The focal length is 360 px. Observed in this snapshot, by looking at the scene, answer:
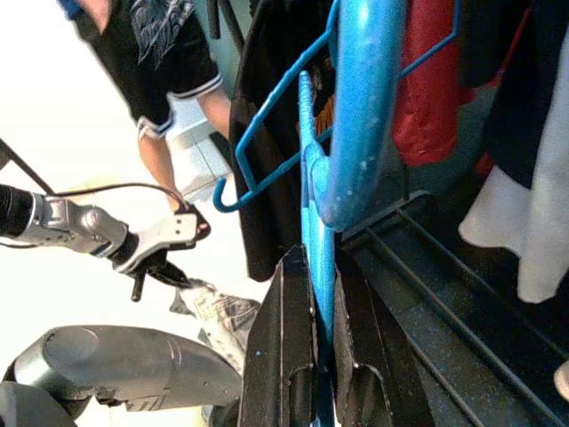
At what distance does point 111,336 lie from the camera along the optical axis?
1.136 ft

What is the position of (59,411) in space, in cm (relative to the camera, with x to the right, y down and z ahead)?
(-18.5, 16.7, 29.2)

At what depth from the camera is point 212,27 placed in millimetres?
523

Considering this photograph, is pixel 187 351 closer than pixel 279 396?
No

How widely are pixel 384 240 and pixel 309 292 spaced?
985 mm

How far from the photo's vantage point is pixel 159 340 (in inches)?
15.56

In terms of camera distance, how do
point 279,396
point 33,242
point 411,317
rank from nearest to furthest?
1. point 279,396
2. point 33,242
3. point 411,317

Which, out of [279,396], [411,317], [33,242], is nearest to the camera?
[279,396]

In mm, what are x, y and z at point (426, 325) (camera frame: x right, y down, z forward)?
(337, 280, 852)

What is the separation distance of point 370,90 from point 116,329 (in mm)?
385

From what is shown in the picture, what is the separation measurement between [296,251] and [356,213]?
31 mm

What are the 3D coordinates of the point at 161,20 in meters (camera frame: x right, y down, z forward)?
(-0.325, -0.491, 0.938)

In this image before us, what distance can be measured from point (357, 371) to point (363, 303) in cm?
1.4

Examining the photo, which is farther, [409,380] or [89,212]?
[89,212]

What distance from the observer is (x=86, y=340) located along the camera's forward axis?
1.064 feet

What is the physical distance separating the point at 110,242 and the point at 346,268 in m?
0.41

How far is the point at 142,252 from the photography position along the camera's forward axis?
44.1 cm

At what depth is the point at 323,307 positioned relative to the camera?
3.05 inches

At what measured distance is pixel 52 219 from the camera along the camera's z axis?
372 mm

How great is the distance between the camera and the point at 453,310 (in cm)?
84.7

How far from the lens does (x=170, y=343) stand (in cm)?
40.6

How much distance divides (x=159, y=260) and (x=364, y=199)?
1.487ft

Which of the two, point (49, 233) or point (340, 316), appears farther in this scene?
point (49, 233)
